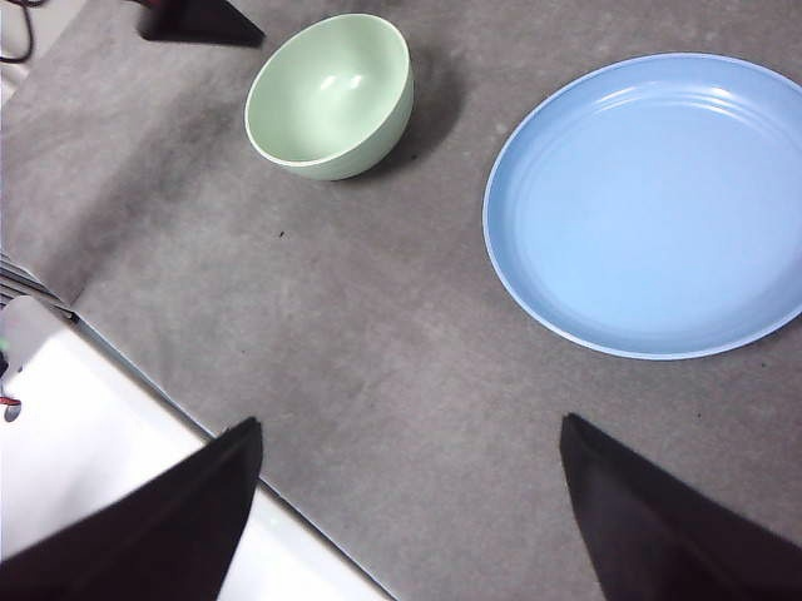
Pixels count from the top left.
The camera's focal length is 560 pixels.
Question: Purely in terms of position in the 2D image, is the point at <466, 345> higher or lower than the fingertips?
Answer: Higher.

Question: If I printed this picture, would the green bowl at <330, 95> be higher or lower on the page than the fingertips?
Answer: Higher.

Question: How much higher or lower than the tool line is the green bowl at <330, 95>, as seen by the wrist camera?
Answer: 5.9 cm up.

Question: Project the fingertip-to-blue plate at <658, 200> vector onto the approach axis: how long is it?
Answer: 24.5 cm.

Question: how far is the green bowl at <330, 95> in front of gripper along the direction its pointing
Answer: 40.0 cm.

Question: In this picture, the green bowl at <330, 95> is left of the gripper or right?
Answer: Left.

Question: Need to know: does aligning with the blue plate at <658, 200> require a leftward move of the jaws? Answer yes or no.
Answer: No.

